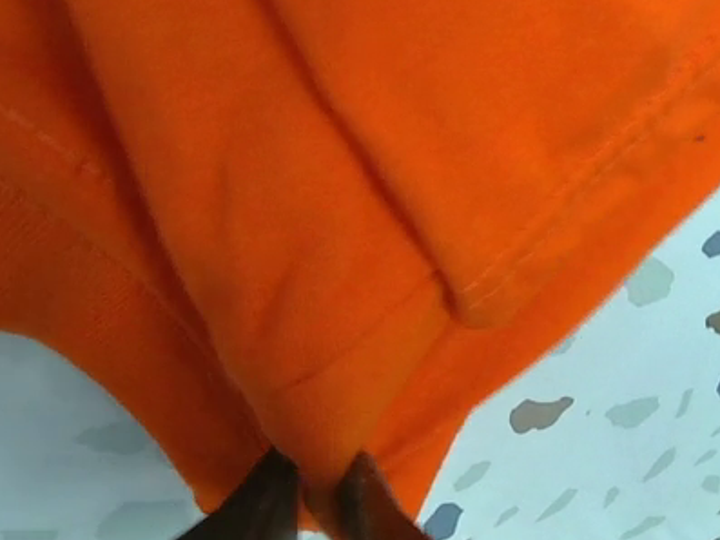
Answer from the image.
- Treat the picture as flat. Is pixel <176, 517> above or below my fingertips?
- below
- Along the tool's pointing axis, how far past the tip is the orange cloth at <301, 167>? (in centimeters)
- 2.8 cm
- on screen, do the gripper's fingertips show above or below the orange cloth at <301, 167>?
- below
